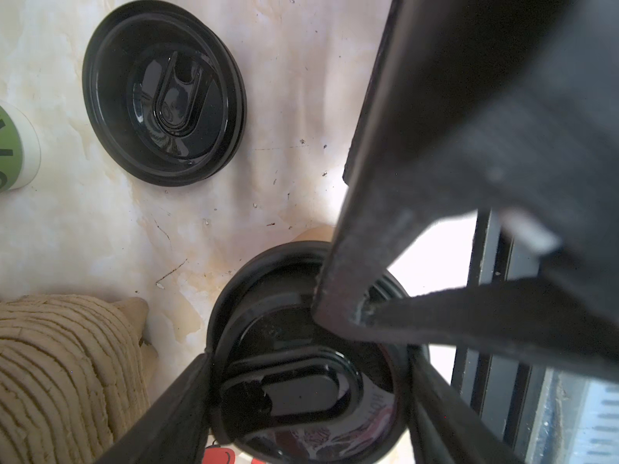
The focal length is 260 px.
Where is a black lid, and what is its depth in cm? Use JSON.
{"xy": [166, 103], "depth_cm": 16.3}
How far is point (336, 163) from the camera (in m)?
0.182
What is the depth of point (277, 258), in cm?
9.7
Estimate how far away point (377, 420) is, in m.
0.092
